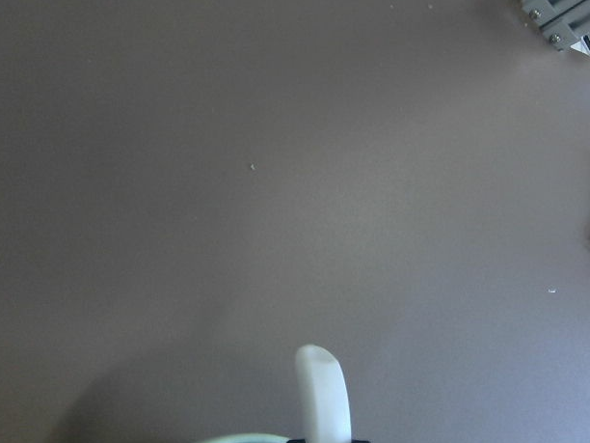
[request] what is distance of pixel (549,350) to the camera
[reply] Depth: 37.4 cm.
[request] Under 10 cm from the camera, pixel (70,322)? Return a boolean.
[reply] false
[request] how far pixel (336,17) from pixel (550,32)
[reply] roughly 27.8 cm
